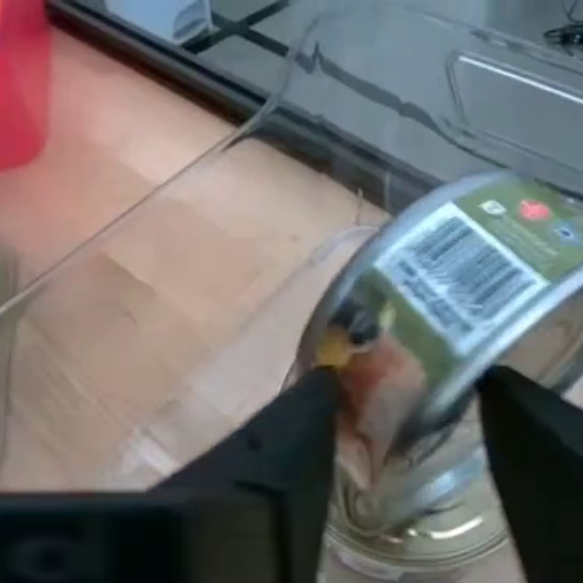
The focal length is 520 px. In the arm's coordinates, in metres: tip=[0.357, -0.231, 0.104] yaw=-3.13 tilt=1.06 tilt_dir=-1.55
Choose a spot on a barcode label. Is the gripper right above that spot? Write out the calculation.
Barcode label: at (483, 300)
Going straight down, the gripper lands at: (405, 382)
Error right in the picture ≈ 0.012 m
Error up in the picture ≈ 0.003 m
Picture right, in the arm's axes = (cos(yaw), sin(yaw)) = (cos(-3.13), sin(-3.13)) = (-1.000, -0.012)
Picture up, in the arm's axes = (-sin(yaw), cos(yaw)) = (0.012, -1.000)
Move = error right * picture right + error up * picture up = 0.012 * (-1.000, -0.012) + 0.003 * (0.012, -1.000) = (-0.012, -0.003) m
Target = tip + move = (0.357, -0.231) + (-0.012, -0.003) = (0.345, -0.234) m
Length of the move = sqrt((-0.012)^2 + (-0.003)^2) = 0.012 m
Lined up (within 0.02 m)? 0.012 < 0.02, so yes
